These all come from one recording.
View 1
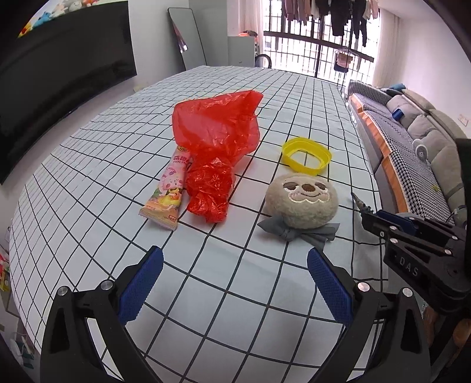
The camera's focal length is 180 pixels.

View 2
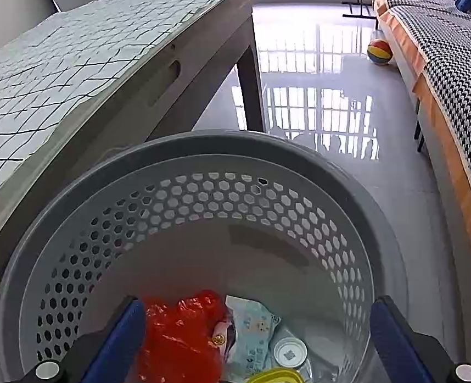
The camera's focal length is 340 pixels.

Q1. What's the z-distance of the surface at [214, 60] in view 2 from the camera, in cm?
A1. 61.7

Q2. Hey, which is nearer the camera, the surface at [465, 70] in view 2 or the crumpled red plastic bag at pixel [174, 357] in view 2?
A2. crumpled red plastic bag at pixel [174, 357] in view 2

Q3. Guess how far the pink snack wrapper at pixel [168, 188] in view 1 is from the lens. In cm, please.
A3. 19.9

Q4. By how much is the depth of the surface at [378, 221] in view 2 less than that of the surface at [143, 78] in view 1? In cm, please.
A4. 111.5

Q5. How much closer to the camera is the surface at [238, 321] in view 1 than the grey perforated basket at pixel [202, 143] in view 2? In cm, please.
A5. 14.6

